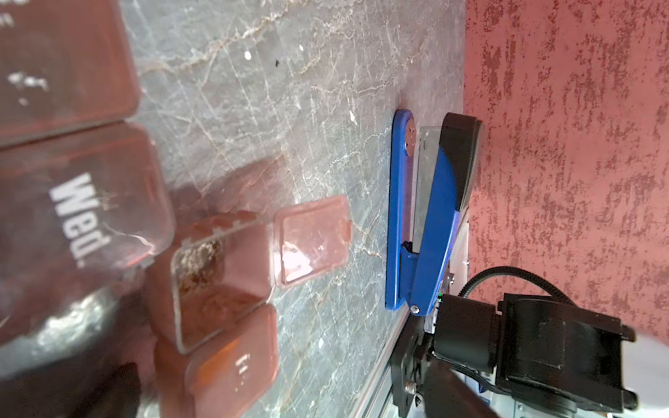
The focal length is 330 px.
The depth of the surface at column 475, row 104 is 23.4 inches.
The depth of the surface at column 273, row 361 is 4.6 inches.
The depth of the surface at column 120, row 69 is 2.3 inches.
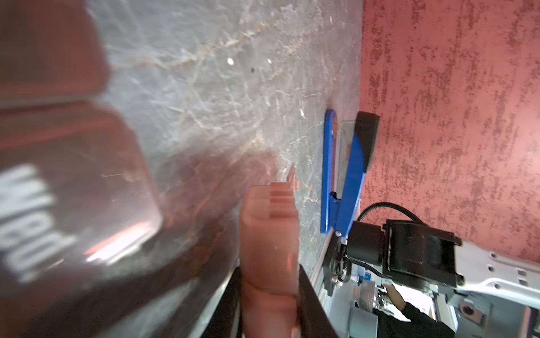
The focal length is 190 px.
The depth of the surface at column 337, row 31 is 10.2 inches.
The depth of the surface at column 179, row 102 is 2.8 inches.
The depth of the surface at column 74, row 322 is 2.0 inches.
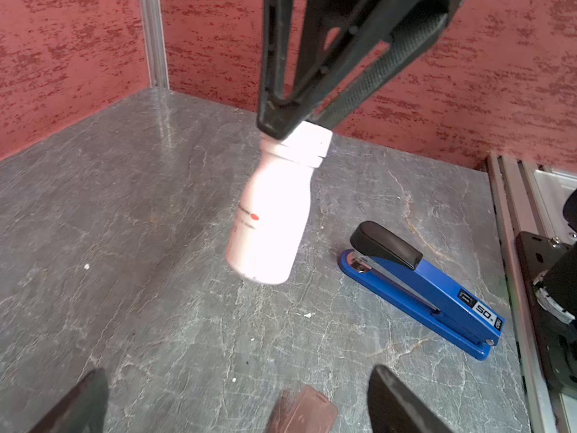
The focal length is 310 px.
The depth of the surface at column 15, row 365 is 9.5 inches.
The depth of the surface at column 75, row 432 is 2.8 inches.
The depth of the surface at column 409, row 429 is 3.1 inches.
